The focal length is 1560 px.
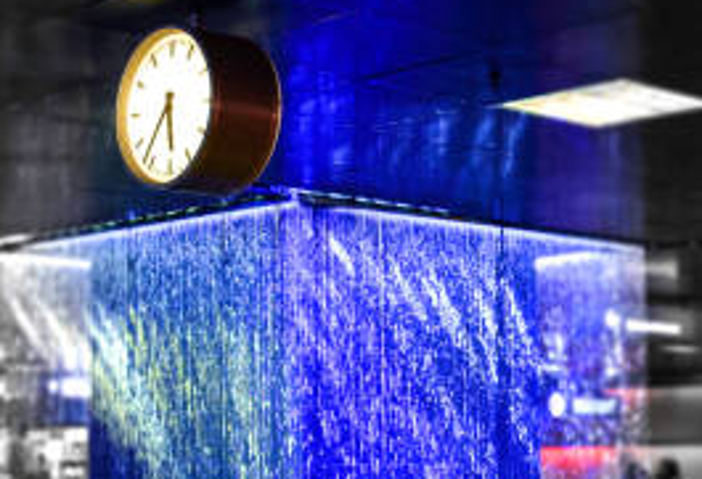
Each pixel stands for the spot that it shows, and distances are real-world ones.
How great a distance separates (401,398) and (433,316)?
548 millimetres

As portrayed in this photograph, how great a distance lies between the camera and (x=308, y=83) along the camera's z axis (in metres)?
6.93

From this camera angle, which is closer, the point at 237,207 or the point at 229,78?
the point at 229,78

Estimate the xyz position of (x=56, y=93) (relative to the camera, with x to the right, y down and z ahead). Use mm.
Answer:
(-1326, -657, 7036)

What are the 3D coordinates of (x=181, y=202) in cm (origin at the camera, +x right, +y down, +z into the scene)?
(-91, -20, 839)

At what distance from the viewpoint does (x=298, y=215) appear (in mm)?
8005

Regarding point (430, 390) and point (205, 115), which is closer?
point (205, 115)

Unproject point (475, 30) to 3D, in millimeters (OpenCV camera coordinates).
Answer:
(492, -827, 6157)

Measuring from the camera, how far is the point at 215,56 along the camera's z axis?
16.9ft

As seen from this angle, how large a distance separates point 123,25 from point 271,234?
2134mm

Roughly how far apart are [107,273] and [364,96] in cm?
261

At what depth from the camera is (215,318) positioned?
8202mm

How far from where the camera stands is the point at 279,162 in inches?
308

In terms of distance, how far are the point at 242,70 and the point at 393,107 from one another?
2136mm

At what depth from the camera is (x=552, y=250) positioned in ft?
32.7

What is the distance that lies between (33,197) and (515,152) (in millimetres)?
2930

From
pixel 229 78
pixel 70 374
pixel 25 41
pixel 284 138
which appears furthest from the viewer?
pixel 70 374

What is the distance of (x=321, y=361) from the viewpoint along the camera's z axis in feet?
26.0

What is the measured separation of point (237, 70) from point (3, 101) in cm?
232

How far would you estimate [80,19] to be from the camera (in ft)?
19.6

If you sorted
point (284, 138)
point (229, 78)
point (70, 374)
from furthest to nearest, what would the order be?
1. point (70, 374)
2. point (284, 138)
3. point (229, 78)

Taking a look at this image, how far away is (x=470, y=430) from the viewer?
28.3 ft
